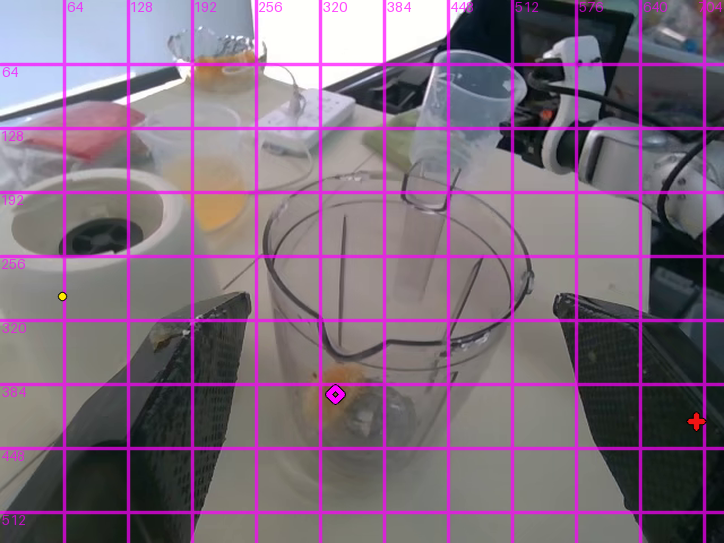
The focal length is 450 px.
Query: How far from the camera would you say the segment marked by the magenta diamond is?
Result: Depth: 22.1 cm.
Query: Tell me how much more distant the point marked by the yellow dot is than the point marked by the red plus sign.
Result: Roughly 17.3 cm farther from the camera.
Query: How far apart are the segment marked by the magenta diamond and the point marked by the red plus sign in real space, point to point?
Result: I get 17.7 cm.
